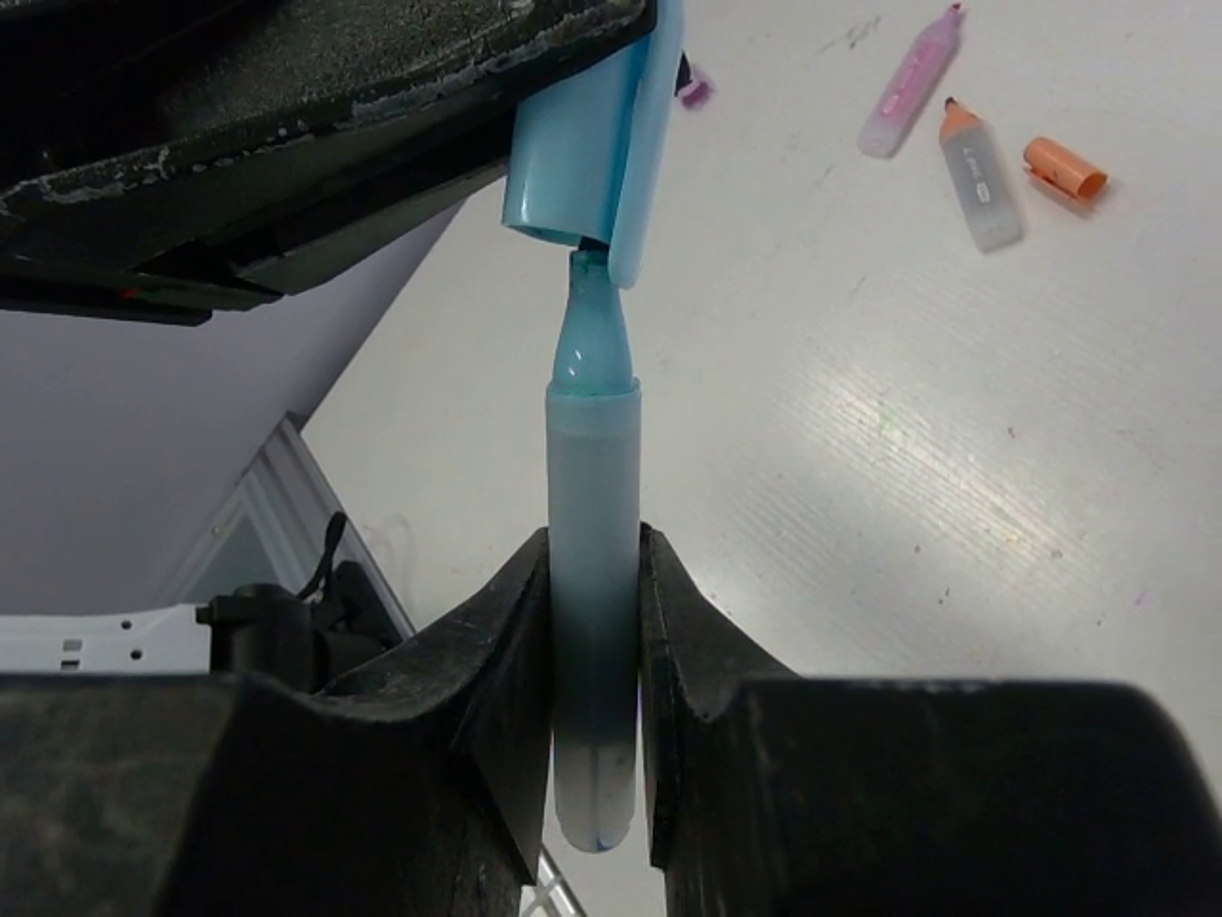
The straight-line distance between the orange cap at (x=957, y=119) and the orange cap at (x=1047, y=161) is 0.065 meters.
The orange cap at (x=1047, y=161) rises 0.020 meters from the table.
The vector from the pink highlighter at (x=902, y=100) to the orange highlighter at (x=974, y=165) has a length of 0.077 meters.
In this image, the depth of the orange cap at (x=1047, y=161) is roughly 0.389 meters.
